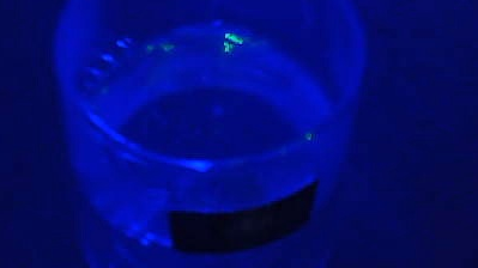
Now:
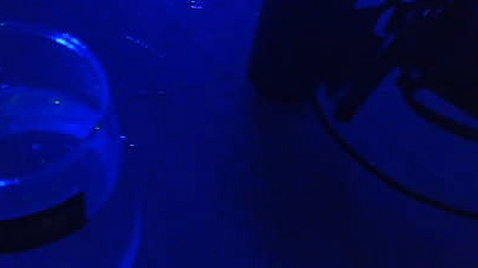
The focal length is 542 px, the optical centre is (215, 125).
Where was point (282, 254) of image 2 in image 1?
[454, 245]
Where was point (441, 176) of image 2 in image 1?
out of view
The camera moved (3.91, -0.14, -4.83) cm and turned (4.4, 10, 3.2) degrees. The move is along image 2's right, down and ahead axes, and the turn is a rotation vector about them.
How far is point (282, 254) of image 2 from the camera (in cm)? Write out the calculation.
Same point in image 1: (454, 245)
Lens distortion: small
With the camera's turn undone = (454, 245) rotated by (-4.4, -10, -3.2) degrees = (358, 270)
Parallax in x = 358 - 282 = 76 px
Pixels from centre = 358 - 215 = 143 px
Depth = (focal length * move right - pixels from centre * move ahead) / parallax = (542 * 3.91 - 143 * (-4.83)) / 76 = (2119.22 - (-690.69)) / 76 = 2809.91 / 76 = 37.0 cm
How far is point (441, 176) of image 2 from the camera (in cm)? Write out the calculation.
Same point in image 1: out of view, so can't triangulate
Depth by eye: about 42.7 cm
